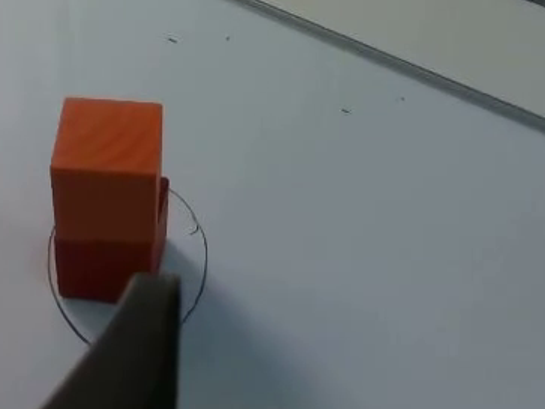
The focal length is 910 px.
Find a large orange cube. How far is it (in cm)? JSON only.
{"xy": [110, 188], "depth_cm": 42.8}
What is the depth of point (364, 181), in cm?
57.2
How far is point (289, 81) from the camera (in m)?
0.644
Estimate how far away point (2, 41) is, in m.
0.654
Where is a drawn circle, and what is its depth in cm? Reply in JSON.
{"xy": [186, 247], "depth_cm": 51.7}
